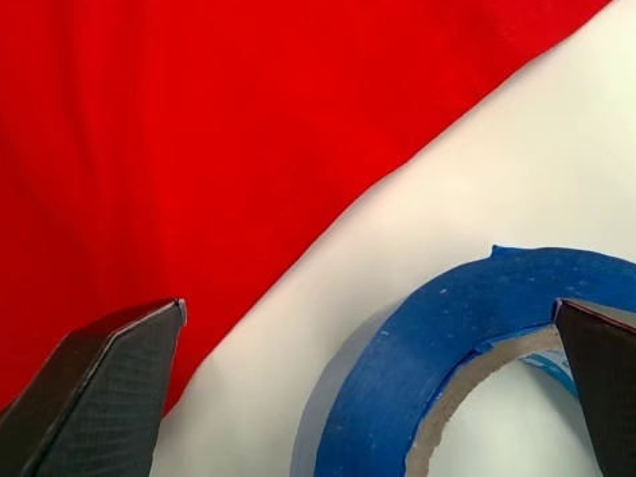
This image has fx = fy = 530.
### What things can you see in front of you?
I can see a red cloth and a roll of blue tape on a white surface, along with my two dark gripper fingers.

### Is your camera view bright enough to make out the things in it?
Yes, it's well lit

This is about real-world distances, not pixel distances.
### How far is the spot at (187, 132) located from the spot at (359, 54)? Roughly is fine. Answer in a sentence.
That's roughly 6 cm.

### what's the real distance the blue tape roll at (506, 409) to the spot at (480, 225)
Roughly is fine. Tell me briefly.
About 5 cm, straight-line.

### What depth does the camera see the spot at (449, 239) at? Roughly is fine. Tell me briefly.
Around 15 cm.

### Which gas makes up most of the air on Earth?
Nitrogen

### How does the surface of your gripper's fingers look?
Dark with fine ridges

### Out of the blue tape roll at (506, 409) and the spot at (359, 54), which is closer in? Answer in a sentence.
The nearer one is the blue tape roll at (506, 409).

